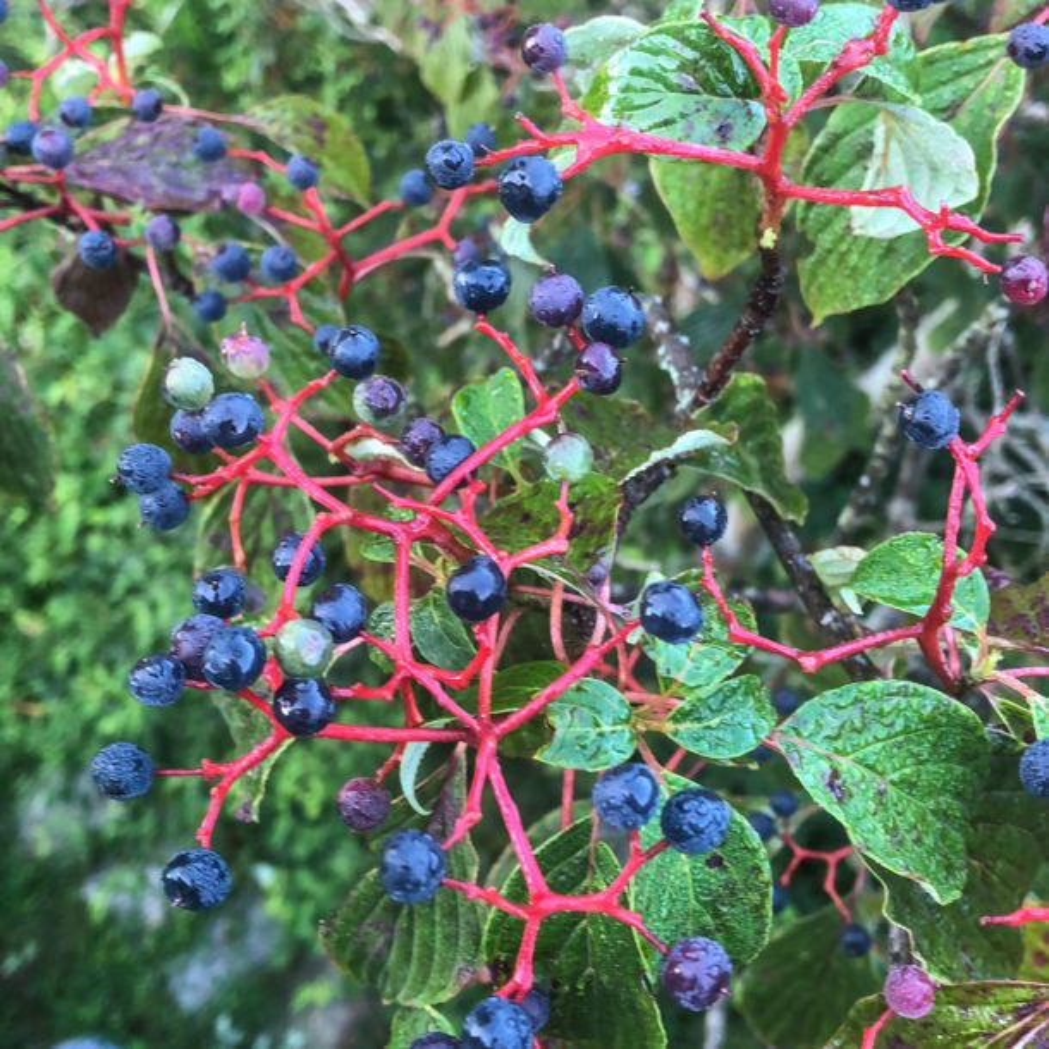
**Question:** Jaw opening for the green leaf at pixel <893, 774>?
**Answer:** 1.9 centimeters

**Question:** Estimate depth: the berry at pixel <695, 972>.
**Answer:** 15.7 centimeters

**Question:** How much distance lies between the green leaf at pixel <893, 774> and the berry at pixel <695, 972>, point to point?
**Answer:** 3.5 centimeters

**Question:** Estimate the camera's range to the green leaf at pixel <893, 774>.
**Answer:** 17.6 centimeters

